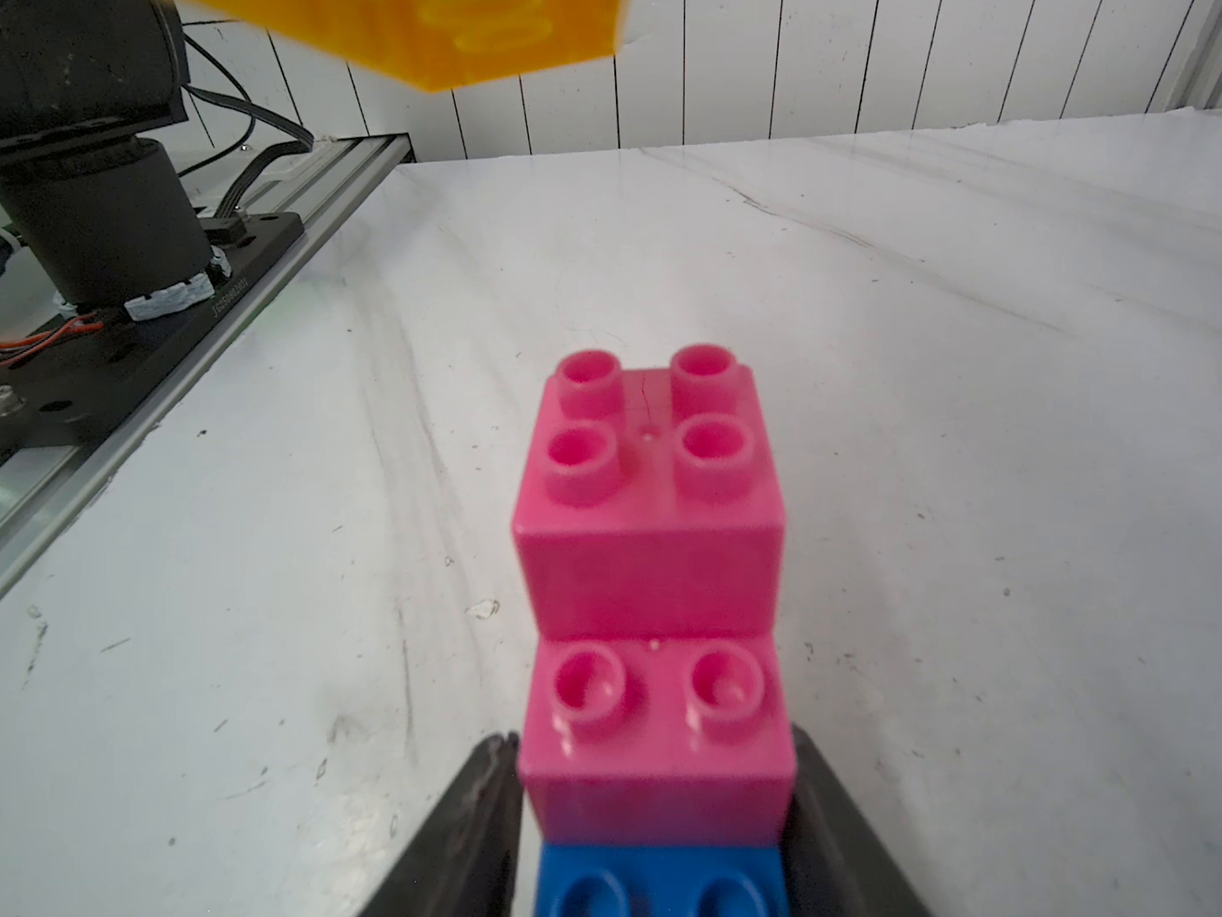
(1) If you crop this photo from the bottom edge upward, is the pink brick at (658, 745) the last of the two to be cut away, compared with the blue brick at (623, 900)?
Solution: yes
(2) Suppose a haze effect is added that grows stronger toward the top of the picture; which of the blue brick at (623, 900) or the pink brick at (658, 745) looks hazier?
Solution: the pink brick
